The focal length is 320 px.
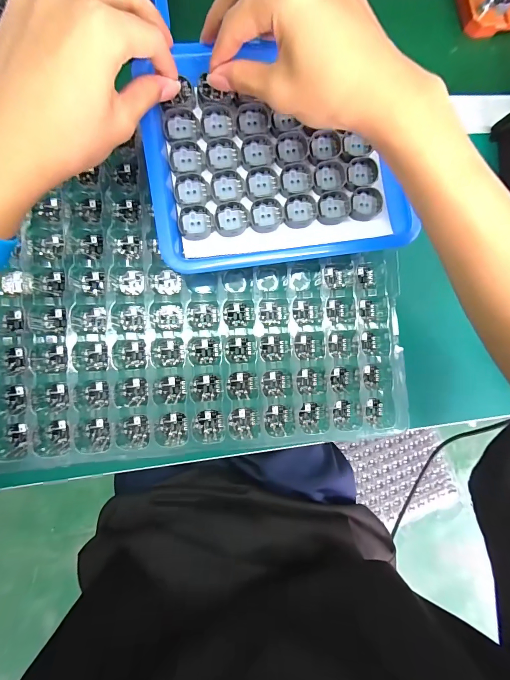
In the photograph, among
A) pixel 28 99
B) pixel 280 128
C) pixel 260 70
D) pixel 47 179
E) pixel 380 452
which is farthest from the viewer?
pixel 380 452

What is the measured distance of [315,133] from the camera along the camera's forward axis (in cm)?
27.5

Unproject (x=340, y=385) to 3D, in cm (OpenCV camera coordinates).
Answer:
(8.2, 4.3, 31.0)

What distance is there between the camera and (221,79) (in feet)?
0.763

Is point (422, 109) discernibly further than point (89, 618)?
No

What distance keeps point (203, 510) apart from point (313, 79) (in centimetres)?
39.6

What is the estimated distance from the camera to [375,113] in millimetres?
190

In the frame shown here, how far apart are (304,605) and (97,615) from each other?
0.161m

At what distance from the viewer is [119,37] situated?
0.175 m

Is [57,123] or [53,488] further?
[53,488]

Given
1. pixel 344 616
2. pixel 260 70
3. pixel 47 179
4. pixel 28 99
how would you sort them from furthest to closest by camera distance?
pixel 344 616
pixel 260 70
pixel 47 179
pixel 28 99

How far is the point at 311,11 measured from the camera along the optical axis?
6.72 inches

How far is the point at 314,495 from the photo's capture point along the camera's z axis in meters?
0.358

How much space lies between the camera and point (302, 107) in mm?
206

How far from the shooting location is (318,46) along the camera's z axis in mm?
179

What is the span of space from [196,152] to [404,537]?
3.794ft

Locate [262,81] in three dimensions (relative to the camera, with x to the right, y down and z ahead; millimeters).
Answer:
(5, -169, 210)

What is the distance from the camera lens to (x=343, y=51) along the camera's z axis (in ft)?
0.581

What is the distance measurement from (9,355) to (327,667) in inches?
12.54

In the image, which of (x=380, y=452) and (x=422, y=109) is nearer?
(x=422, y=109)

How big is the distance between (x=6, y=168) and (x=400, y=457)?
3.129ft

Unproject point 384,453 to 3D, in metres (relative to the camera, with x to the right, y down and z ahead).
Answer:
(0.346, 0.303, 0.856)

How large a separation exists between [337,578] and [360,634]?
70mm
